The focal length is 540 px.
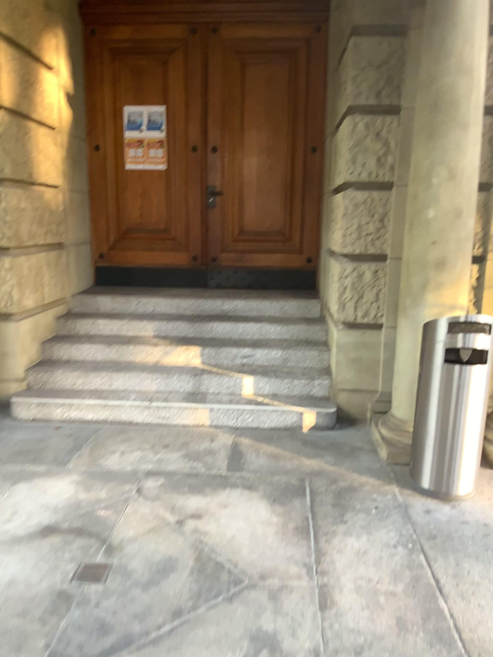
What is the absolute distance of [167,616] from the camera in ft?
6.89

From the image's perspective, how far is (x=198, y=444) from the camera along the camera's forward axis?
365cm

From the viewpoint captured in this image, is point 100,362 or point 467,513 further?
point 100,362

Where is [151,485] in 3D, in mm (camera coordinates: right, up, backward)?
(-537, -937, -3105)

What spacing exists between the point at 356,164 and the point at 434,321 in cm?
158

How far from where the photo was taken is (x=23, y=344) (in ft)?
14.4

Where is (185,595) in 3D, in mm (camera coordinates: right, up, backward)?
(-247, -1119, -2215)

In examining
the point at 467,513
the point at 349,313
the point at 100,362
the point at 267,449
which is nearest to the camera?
the point at 467,513

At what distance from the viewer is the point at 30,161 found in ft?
14.2

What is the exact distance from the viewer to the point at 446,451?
2.99 meters

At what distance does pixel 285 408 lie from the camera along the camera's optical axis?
13.5ft

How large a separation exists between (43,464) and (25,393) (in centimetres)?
105

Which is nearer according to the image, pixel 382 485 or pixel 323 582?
pixel 323 582

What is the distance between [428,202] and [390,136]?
2.01ft

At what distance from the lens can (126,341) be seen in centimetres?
469

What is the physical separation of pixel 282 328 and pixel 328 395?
0.79m

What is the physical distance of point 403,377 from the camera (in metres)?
3.55

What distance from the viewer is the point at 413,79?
334cm

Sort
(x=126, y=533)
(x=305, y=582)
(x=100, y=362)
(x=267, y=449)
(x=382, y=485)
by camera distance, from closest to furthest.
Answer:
1. (x=305, y=582)
2. (x=126, y=533)
3. (x=382, y=485)
4. (x=267, y=449)
5. (x=100, y=362)

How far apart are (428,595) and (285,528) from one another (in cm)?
73

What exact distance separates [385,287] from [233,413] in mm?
1430

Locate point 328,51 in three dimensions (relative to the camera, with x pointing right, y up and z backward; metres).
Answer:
(0.73, 2.38, -4.78)

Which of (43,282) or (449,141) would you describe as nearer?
(449,141)
